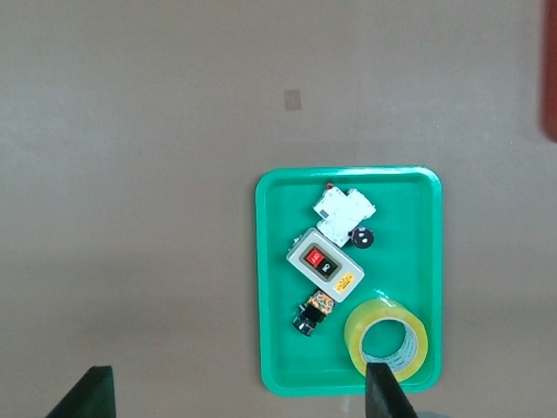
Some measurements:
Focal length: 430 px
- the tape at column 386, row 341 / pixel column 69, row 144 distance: 0.55 m
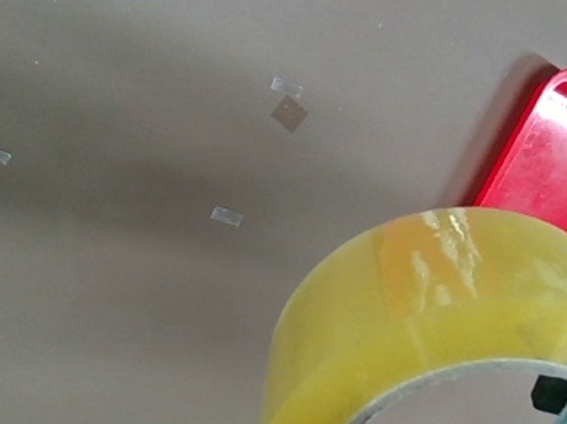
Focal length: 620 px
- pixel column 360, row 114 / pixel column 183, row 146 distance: 0.18 m
